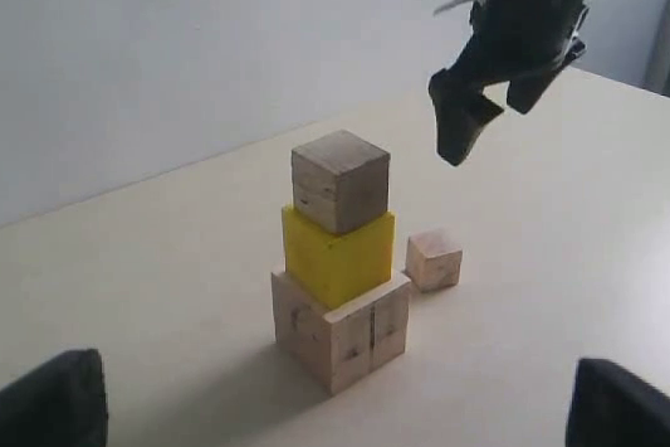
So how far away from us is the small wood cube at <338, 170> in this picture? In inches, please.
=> About 15.9 in
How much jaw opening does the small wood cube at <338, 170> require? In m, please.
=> About 0.066 m
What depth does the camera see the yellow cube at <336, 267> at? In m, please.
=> About 0.432 m
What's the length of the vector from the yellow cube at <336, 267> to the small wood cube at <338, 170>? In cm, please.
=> About 7.1 cm
